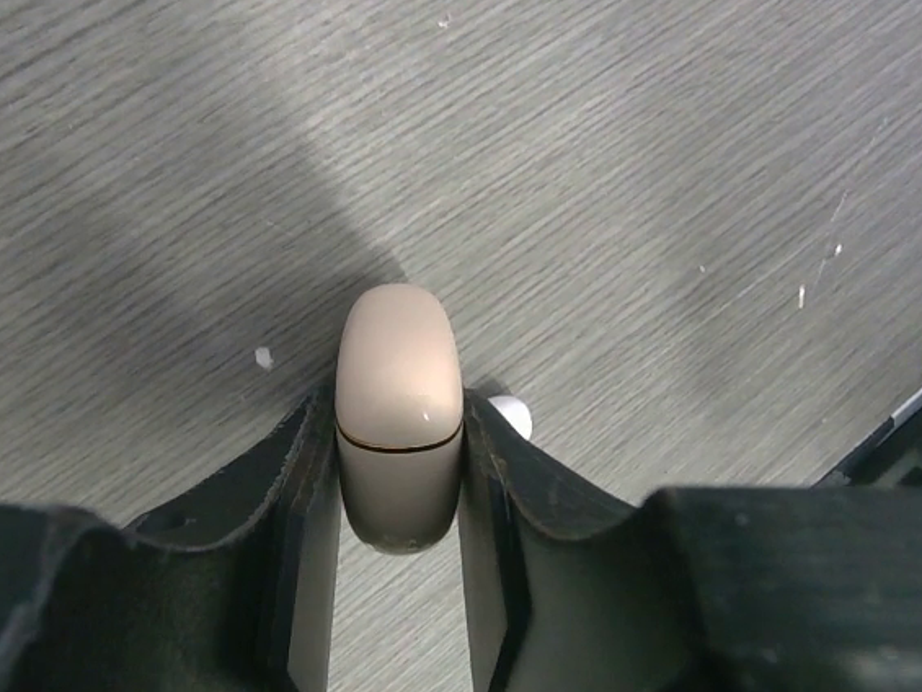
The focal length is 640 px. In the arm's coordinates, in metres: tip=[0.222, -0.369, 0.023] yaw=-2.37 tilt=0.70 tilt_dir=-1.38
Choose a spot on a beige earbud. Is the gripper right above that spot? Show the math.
Beige earbud: pixel (398, 381)
Spot straight below the gripper: (382, 383)
Offset right in the image ≈ -0.016 m, after correcting for the viewing angle (in raw pixels, the point is right of the landing spot)
Offset up in the image ≈ 0.021 m
Image right, in the arm's axes = (cos(yaw), sin(yaw)) = (cos(-2.37), sin(-2.37)) = (-0.717, -0.697)
Image up, in the arm's axes = (-sin(yaw), cos(yaw)) = (0.697, -0.717)
Move = offset right × image right + offset up × image up = -0.016 × (-0.717, -0.697) + 0.021 × (0.697, -0.717) = (0.026, -0.004) m
New position = tip + move = (0.222, -0.369) + (0.026, -0.004) = (0.248, -0.373) m
Distance to move = √(0.026² + (-0.004)²) = 0.026 m
Lined up (within 0.02 m)? 0.026 ≥ 0.02, so no
